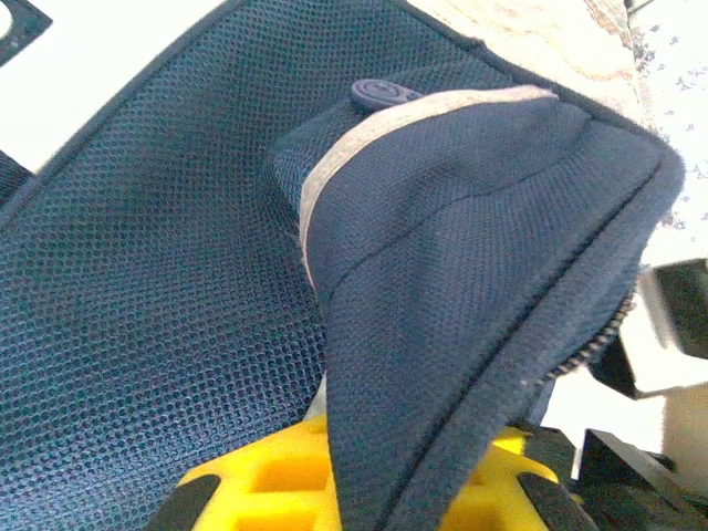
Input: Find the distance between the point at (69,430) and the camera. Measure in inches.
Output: Its depth is about 4.7 inches.
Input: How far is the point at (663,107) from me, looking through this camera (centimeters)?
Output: 55.3 centimeters or so.
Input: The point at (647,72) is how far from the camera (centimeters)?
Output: 56.1 centimeters from the camera.
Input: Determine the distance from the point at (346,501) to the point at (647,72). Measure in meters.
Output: Close to 0.697 meters.
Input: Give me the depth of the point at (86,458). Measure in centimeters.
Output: It's about 11.9 centimeters away.
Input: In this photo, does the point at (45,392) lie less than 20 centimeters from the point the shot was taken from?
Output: yes
